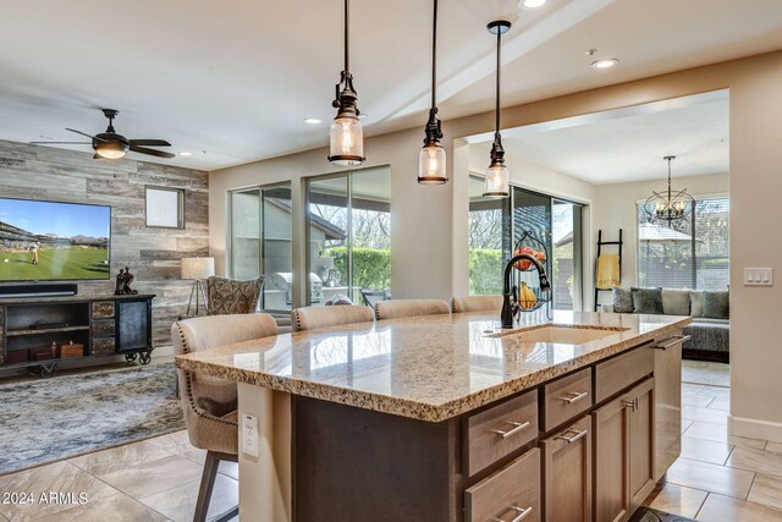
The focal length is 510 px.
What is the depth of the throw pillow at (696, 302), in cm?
699.8
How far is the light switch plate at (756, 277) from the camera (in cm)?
347.4
